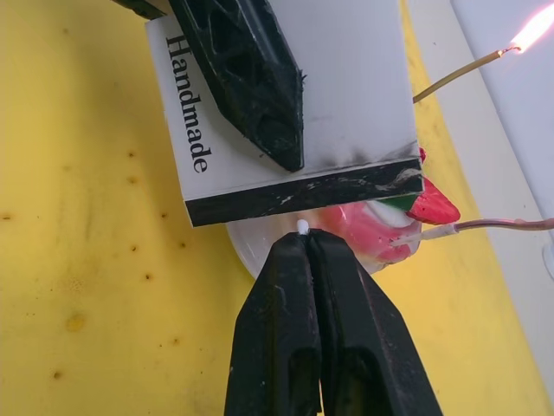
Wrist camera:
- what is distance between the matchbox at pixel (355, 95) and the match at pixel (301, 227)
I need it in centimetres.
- 4.4 centimetres.
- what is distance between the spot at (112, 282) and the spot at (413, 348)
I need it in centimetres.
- 13.3 centimetres.
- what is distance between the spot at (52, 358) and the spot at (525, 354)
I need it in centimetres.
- 42.6 centimetres.
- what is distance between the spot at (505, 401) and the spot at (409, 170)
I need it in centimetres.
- 31.3 centimetres.
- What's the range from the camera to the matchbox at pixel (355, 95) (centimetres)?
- 9.9 centimetres.
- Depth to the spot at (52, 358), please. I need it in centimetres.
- 13.1 centimetres.
